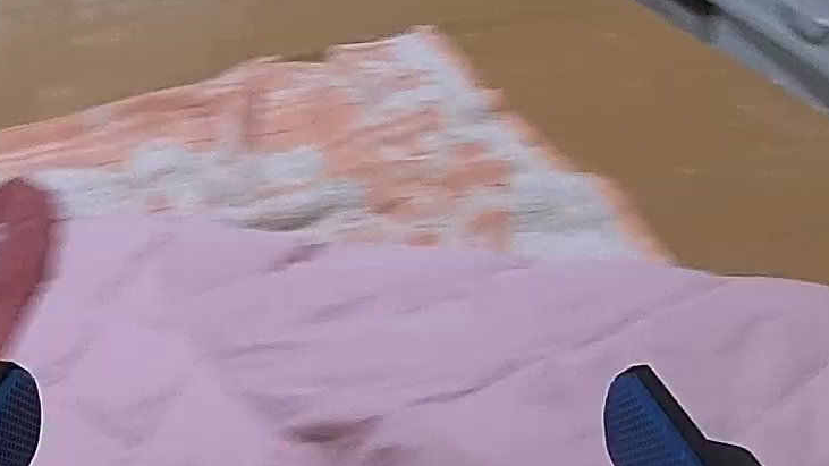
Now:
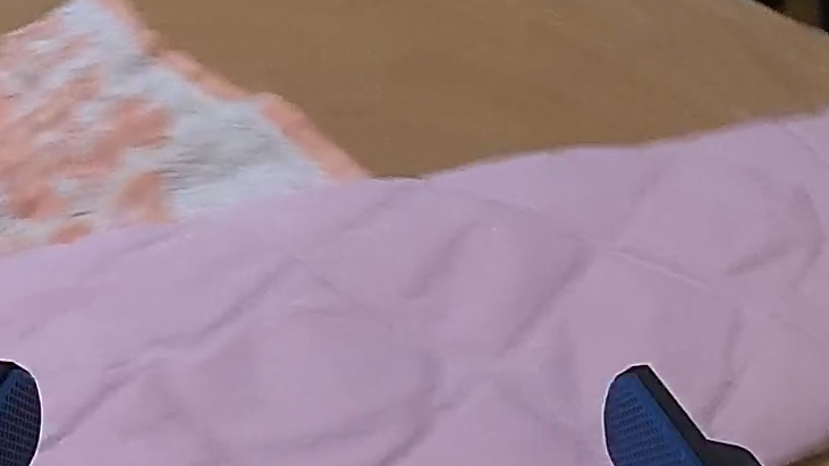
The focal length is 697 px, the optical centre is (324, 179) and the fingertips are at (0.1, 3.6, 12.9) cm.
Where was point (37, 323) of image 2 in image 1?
[419, 305]
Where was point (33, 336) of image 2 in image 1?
[415, 314]
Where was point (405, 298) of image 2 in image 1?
[715, 355]
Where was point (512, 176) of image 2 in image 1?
[780, 291]
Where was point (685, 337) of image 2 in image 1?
out of view
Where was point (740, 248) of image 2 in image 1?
out of view
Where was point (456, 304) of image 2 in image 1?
[746, 367]
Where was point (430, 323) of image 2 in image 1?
[729, 376]
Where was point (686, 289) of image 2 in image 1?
out of view
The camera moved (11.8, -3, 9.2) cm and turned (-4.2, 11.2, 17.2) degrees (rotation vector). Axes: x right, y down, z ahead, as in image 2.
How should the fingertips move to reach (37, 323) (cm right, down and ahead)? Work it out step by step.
In image 1: (419, 305)
Lens distortion: too large to triangulate
Estimated depth ≈ 27.4 cm
Right of the camera ≈ -12.2 cm
Down from the camera ≈ 6.1 cm
Offset = (right, down, depth) - fingertips = (-12.2, 6.1, 27.4) - (0.1, 3.6, 12.9) = (-12.3, 2.5, 14.5) cm
Between the fingers? no
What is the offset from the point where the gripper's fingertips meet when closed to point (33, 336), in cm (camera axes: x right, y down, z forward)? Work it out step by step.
In image 1: (415, 314)
Lens distortion: too large to triangulate
Estimated depth ≈ 26.6 cm
Right of the camera ≈ -12.1 cm
Down from the camera ≈ 6.5 cm
Offset = (right, down, depth) - fingertips = (-12.1, 6.5, 26.6) - (0.1, 3.6, 12.9) = (-12.2, 2.9, 13.7) cm
Between the fingers? no
